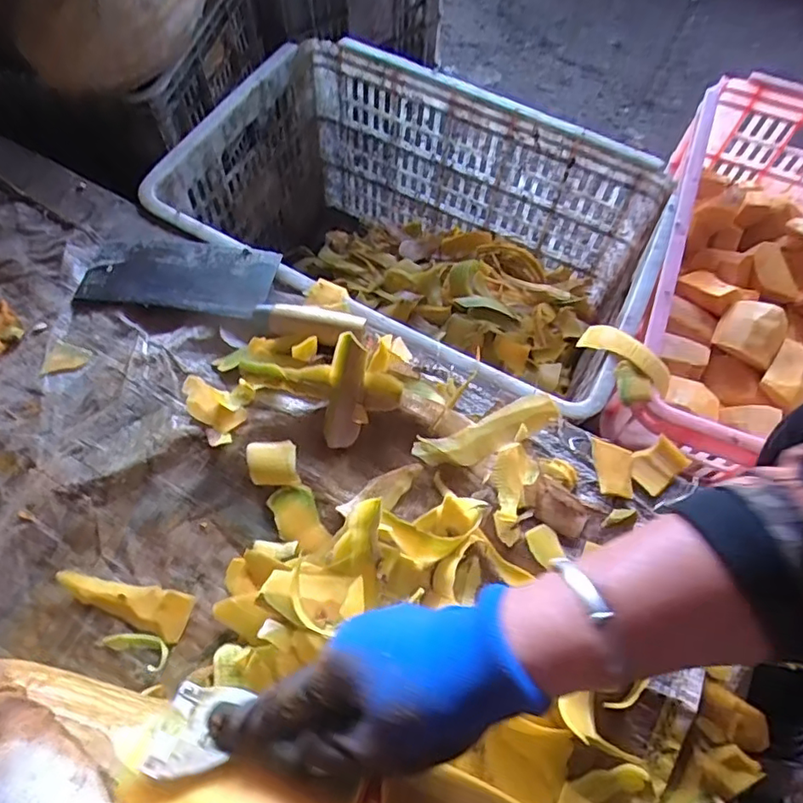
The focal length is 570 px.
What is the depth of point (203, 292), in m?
0.504
